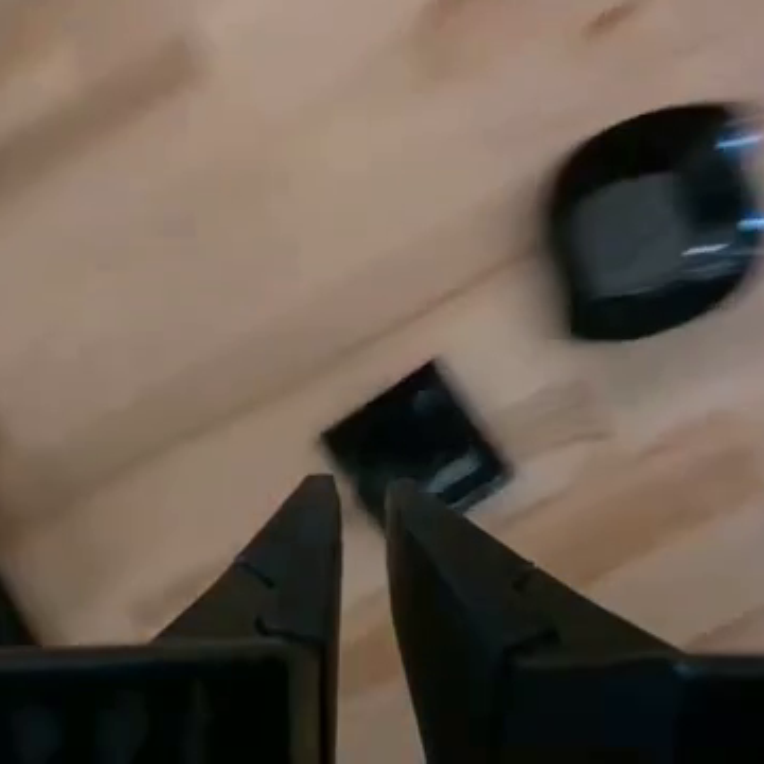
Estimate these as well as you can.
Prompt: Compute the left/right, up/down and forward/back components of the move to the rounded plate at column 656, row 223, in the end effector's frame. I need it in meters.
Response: right: 0.138 meters, up: 0.022 meters, forward: 0.200 meters

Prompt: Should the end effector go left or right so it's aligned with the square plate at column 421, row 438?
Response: right

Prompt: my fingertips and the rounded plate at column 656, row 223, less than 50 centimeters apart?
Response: yes

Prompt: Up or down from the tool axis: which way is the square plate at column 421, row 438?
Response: down

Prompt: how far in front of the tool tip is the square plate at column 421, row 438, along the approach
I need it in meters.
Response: about 0.179 meters

